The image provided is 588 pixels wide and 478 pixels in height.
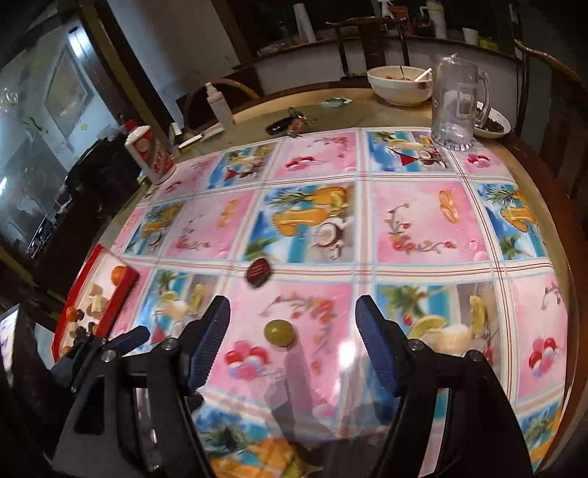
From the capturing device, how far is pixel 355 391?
0.482 feet

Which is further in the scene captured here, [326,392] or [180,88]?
[180,88]

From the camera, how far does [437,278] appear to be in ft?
0.590

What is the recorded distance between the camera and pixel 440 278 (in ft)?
0.586

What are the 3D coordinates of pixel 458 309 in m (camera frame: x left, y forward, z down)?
(-0.150, 0.155, 0.060)

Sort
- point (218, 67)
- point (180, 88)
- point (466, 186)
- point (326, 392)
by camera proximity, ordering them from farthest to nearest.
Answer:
point (180, 88) > point (218, 67) > point (466, 186) > point (326, 392)

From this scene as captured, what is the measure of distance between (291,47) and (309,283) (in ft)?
4.652

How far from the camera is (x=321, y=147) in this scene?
1.173 feet

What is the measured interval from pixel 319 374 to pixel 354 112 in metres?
0.491

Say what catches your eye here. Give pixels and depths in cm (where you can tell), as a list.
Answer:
- tray (121, 294): 27.3 cm
- small dish (494, 125)
- spoon (423, 75): 38.6 cm
- red-and-white bottle (151, 154): 43.0 cm
- dark red date (258, 272): 22.6 cm
- spray bottle (219, 103): 53.5 cm

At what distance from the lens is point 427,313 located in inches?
6.51

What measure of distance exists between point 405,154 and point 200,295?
0.347 meters

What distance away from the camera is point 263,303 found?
0.724ft

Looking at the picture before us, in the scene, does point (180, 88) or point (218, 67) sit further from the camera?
point (180, 88)

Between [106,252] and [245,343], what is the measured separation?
1.379 feet

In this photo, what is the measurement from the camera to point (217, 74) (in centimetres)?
124.2

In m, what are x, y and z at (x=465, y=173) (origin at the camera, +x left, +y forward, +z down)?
(-0.246, 0.239, -0.097)

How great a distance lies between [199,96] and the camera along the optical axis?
4.543 ft
